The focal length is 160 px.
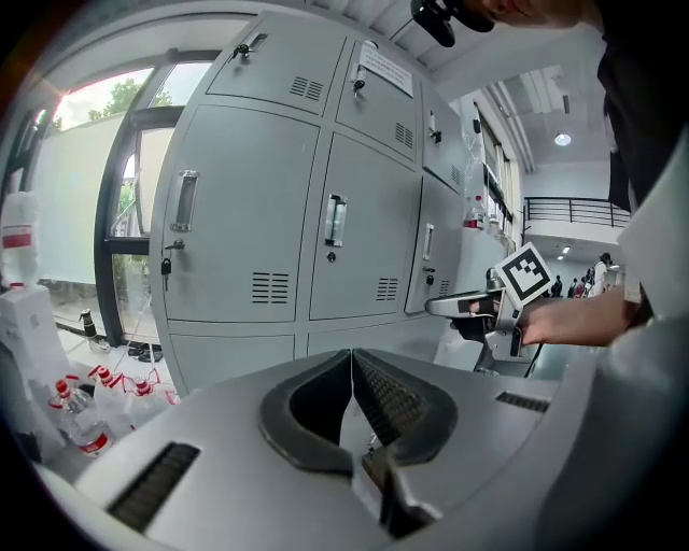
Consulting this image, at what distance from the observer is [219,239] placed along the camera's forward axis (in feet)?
0.79

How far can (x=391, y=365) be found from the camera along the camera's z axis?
81mm

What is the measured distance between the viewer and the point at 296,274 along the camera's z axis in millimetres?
316

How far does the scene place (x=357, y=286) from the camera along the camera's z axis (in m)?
0.39

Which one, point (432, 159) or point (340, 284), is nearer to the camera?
point (340, 284)

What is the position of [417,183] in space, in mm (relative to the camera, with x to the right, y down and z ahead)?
(207, -265, 425)

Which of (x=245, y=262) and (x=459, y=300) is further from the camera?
(x=245, y=262)

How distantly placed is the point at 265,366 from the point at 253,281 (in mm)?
195

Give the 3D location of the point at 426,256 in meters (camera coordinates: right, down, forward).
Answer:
(0.243, -0.049, 0.464)

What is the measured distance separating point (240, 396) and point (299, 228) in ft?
0.96

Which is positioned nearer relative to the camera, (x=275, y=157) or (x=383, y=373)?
(x=383, y=373)

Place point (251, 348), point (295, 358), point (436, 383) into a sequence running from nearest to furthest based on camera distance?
point (436, 383), point (251, 348), point (295, 358)

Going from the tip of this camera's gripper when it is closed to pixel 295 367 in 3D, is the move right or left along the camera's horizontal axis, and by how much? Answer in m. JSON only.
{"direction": "left", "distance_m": 0.036}

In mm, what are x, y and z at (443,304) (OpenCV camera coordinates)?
(153, 50, 235)

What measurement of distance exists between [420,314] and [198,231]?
0.64 metres

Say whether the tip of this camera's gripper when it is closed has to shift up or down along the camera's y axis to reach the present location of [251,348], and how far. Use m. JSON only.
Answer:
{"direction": "down", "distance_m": 0.104}

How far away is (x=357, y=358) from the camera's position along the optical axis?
9.5 cm

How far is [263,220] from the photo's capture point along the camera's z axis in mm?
270

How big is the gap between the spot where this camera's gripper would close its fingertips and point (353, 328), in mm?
307

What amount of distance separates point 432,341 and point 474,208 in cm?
73.5

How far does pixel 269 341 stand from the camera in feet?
1.01

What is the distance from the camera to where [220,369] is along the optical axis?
0.26 m

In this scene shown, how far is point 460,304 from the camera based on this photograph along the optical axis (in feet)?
0.70

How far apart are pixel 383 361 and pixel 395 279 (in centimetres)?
37.5

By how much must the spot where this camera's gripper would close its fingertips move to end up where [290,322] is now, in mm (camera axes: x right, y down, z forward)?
(-128, 52, 215)

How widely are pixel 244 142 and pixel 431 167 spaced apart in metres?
0.52

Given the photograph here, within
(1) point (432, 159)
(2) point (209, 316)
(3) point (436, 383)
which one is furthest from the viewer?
(1) point (432, 159)
